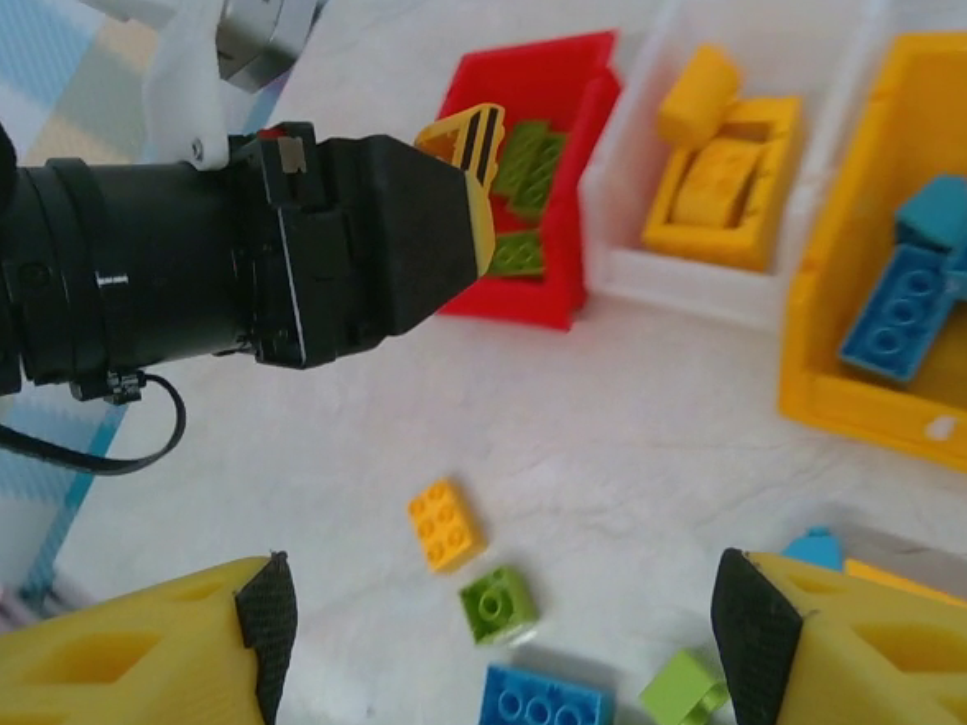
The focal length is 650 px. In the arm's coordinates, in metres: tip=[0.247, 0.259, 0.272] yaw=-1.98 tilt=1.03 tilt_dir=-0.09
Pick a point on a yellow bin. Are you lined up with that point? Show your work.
Yellow bin: pixel (829, 277)
Spot straight below the gripper: (770, 651)
Error right in the picture ≈ 0.063 m
Error up in the picture ≈ 0.145 m
Picture right, in the arm's axes = (cos(yaw), sin(yaw)) = (cos(-1.98), sin(-1.98)) = (-0.398, -0.917)
Picture up, in the arm's axes = (-sin(yaw), cos(yaw)) = (0.917, -0.398)
Move = error right × picture right + error up × picture up = 0.063 × (-0.398, -0.917) + 0.145 × (0.917, -0.398) = (0.108, -0.115) m
Goal = tip + move = (0.247, 0.259) + (0.108, -0.115) = (0.355, 0.144) m
Distance to move = √(0.108² + (-0.115)²) = 0.158 m
Lined up (within 0.02 m)? 0.158 ≥ 0.02, so no
